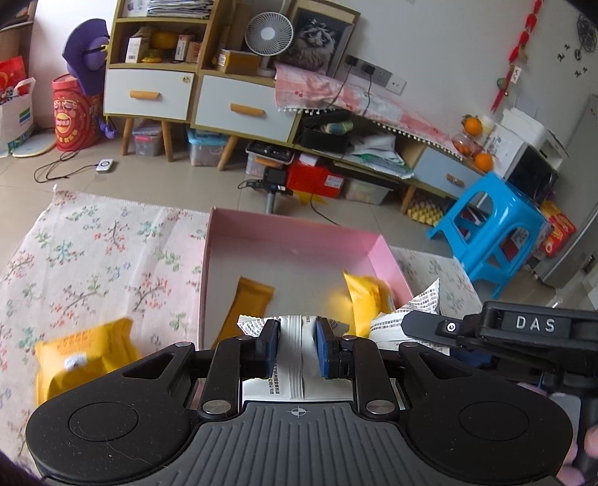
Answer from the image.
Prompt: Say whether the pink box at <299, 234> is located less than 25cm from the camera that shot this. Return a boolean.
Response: false

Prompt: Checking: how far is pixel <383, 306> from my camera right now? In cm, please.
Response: 30.7cm

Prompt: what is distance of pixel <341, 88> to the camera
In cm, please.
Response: 90.7cm

